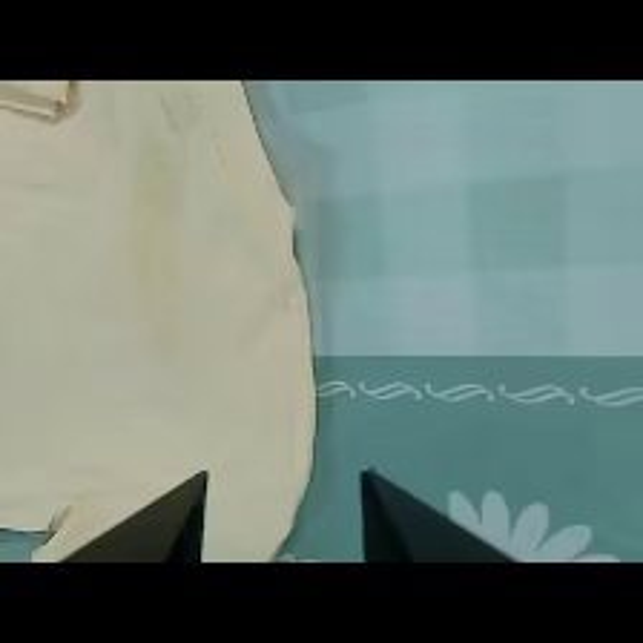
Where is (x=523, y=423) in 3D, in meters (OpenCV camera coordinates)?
(0.116, 0.031, 0.312)

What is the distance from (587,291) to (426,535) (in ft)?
0.586

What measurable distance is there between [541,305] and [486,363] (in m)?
0.037

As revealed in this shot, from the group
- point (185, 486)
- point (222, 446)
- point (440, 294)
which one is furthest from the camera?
point (222, 446)

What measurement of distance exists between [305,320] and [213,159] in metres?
0.095

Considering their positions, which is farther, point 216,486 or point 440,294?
point 216,486

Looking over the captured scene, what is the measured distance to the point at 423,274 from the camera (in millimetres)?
308

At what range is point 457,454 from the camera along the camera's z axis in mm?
334

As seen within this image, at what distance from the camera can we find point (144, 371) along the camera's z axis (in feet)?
1.363

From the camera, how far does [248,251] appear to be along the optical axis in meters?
0.347

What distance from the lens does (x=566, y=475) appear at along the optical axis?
0.312 meters

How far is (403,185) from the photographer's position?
0.978 feet

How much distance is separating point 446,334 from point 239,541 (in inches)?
8.00

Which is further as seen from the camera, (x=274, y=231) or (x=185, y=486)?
(x=274, y=231)

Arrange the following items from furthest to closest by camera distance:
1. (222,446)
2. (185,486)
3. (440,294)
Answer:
(222,446)
(440,294)
(185,486)

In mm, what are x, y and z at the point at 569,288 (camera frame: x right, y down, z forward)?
(124, -30, 282)

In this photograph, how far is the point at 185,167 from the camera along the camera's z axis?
34.6 cm

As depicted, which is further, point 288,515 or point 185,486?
point 288,515

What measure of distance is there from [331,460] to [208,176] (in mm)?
169

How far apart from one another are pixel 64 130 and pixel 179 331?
0.130 m

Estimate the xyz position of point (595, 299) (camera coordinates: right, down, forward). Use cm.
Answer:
(13.4, -2.5, 27.9)

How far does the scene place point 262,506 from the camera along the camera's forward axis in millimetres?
412

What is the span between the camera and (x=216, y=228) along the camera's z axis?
351mm
